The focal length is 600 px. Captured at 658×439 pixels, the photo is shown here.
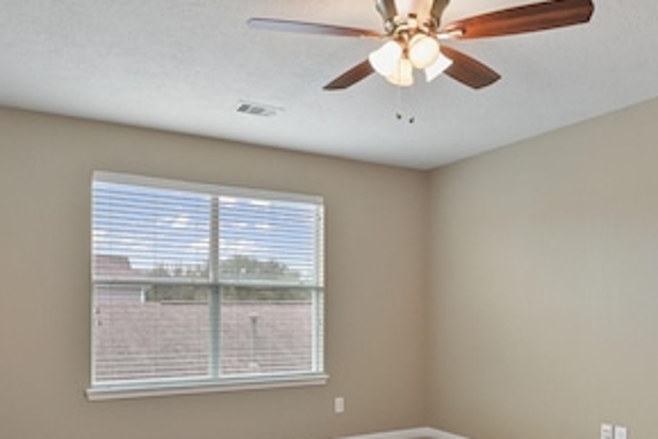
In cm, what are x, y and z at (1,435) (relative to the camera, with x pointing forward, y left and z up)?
(362, 209, -139)

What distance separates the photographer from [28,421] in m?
3.71

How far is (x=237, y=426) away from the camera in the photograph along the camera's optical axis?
4452 mm

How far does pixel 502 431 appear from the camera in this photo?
15.2ft

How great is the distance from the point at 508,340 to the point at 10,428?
11.9 ft

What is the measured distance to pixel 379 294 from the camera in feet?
17.5

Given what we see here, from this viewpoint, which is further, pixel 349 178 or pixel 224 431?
pixel 349 178

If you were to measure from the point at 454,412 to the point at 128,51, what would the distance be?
152 inches

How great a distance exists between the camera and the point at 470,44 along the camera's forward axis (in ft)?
10.4

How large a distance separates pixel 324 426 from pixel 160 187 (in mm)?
2341

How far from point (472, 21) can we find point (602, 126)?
7.73 ft

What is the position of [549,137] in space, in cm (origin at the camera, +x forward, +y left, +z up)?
(460, -161, 56)

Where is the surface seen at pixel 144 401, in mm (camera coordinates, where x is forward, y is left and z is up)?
(4107, 1316, -1310)

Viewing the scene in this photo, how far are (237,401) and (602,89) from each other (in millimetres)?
3251

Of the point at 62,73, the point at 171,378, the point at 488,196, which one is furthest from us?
the point at 488,196

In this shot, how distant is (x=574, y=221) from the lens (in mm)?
4328

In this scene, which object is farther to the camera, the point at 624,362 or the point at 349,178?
the point at 349,178

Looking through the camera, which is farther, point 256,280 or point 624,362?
point 256,280

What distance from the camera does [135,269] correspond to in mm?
4230

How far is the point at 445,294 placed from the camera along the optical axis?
5.38 m

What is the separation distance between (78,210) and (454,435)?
3561 millimetres

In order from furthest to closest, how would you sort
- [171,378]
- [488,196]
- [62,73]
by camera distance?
[488,196], [171,378], [62,73]

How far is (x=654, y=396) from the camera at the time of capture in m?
3.66
